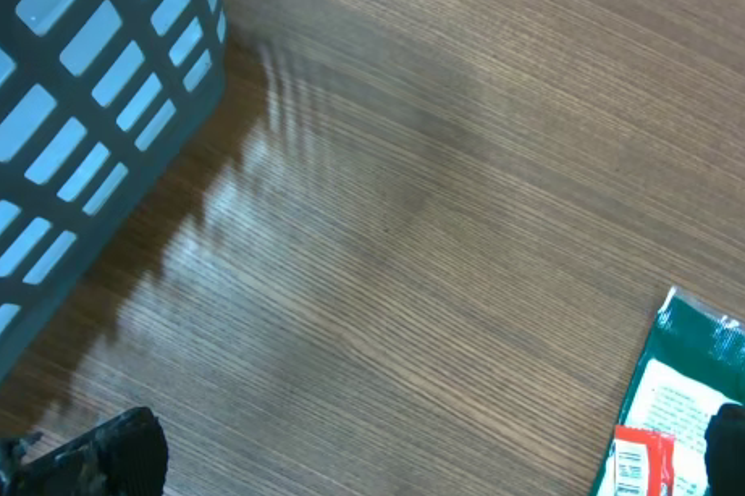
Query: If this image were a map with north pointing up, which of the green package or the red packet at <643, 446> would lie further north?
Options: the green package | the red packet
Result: the green package
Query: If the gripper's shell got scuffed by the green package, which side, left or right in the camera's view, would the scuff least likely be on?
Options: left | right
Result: left
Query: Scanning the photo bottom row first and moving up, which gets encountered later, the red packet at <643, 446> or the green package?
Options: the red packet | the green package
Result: the green package
